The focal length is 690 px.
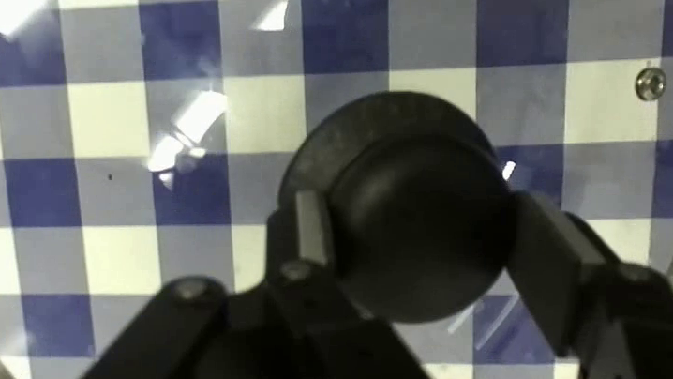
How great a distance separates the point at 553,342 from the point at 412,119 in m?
0.062

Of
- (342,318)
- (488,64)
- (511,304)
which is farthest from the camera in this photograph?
(511,304)

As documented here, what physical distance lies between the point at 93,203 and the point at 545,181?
253mm

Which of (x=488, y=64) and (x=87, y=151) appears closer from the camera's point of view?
(x=488, y=64)

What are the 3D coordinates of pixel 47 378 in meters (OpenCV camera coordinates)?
(-0.179, 0.117, 0.420)

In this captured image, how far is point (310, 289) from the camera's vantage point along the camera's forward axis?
0.121 m

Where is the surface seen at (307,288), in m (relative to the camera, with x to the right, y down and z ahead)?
(-0.005, 0.017, 0.122)

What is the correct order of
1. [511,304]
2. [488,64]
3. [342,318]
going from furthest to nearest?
[511,304] → [488,64] → [342,318]

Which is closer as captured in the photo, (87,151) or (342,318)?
(342,318)

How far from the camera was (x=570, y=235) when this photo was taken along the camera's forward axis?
0.147m

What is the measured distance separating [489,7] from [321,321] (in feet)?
0.907

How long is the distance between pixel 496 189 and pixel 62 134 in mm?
296

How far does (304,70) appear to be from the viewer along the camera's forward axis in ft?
1.200

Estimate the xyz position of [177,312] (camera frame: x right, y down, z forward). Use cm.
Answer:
(-2.6, 2.0, 11.1)

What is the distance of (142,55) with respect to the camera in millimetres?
371

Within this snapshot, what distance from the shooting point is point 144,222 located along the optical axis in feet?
1.293

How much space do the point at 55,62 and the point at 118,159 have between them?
0.065 m

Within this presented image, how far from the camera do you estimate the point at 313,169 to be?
0.174 metres

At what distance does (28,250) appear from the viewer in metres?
0.403

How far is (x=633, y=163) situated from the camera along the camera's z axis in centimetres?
36.3

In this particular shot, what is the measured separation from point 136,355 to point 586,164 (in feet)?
1.019

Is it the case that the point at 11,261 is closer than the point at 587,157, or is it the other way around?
the point at 587,157

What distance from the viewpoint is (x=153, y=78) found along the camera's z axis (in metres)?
0.373
